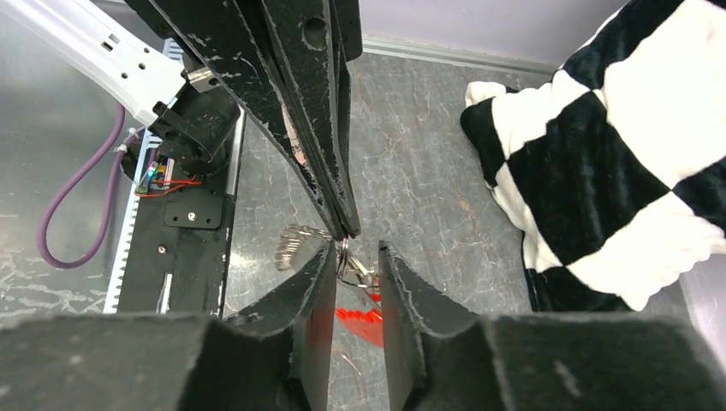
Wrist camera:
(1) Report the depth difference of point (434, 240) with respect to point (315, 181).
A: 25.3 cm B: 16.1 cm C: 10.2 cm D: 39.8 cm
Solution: D
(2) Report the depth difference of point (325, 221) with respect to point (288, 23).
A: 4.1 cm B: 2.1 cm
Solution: A
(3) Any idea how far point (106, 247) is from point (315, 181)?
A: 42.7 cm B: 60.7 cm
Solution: A
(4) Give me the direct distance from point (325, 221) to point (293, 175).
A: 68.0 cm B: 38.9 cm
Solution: B
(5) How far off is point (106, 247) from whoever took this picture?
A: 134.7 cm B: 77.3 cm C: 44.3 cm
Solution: C
